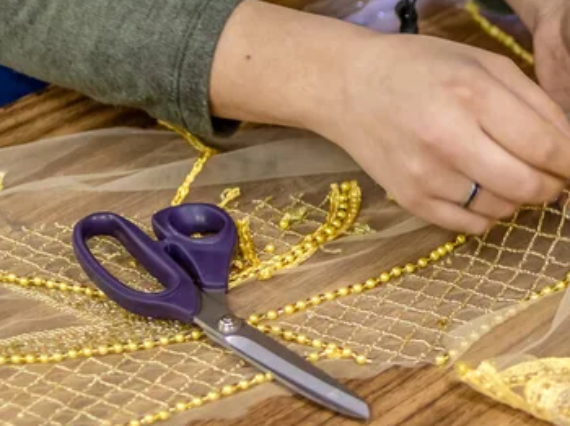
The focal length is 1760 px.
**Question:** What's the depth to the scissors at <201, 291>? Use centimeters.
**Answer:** Approximately 91.6 centimeters.

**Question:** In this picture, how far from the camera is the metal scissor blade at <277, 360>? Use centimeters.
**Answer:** Approximately 87.2 centimeters.

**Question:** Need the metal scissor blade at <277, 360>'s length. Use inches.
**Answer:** Approximately 3.9 inches.

